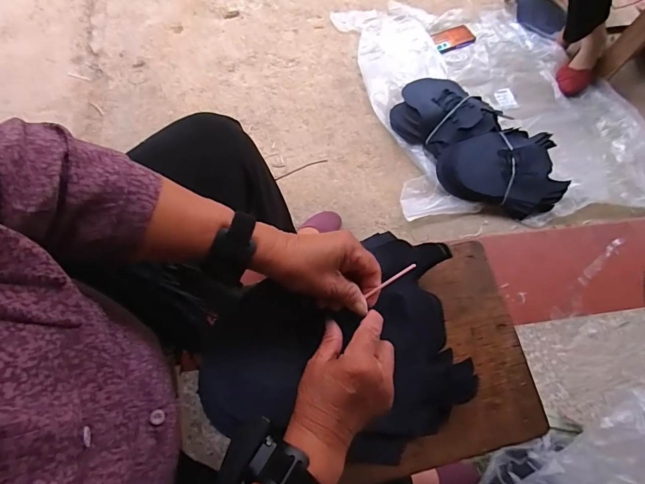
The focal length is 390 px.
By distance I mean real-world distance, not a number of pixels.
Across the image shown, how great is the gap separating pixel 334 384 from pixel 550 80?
1283 millimetres

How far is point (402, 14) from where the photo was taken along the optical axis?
125.8 centimetres

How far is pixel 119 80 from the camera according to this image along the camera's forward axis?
1.07m

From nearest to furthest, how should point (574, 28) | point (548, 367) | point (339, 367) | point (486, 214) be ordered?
point (339, 367), point (548, 367), point (486, 214), point (574, 28)

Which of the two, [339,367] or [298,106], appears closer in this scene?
[339,367]

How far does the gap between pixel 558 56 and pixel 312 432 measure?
1398mm

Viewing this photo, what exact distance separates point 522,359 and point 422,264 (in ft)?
0.53

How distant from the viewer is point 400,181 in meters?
1.04

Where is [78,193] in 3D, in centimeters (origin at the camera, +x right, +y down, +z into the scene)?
(-18.4, -3.6, 28.3)

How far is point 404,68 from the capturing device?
1194mm

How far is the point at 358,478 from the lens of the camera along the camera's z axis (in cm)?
39.9

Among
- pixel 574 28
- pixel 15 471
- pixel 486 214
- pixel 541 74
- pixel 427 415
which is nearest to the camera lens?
pixel 15 471

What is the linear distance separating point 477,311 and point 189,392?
1.908 ft

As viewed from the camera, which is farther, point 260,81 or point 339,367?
point 260,81

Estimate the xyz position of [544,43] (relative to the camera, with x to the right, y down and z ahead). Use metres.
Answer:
(0.699, -0.628, 1.283)

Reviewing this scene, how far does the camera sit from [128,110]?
3.412 feet

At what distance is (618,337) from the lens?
3.092 feet

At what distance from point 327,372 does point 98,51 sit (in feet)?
4.05

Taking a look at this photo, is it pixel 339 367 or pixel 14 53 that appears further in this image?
pixel 14 53

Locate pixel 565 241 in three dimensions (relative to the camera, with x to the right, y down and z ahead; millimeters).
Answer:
(592, -2, 996)

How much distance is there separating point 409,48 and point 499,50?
0.974 ft

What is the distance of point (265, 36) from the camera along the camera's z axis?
1.20 metres

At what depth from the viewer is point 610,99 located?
1185mm
